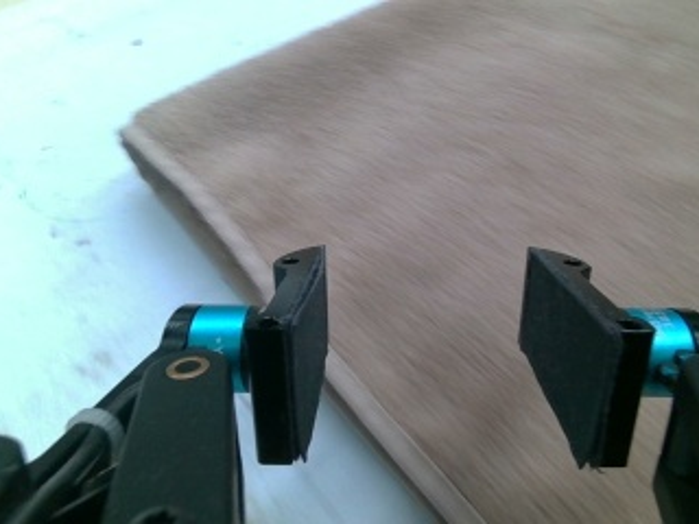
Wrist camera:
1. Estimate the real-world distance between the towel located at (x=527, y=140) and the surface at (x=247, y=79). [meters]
Estimated: 0.136 m.
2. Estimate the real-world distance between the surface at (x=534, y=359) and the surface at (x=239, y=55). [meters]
Estimated: 0.230 m.
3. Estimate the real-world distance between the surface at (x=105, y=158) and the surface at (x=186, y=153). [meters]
Estimated: 0.039 m.
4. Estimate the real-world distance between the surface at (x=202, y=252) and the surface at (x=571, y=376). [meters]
Estimated: 0.142 m.
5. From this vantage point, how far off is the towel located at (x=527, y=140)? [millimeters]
Looks like 210 mm.
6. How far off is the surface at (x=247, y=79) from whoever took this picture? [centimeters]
The camera is 23.2 cm from the surface at (x=247, y=79).
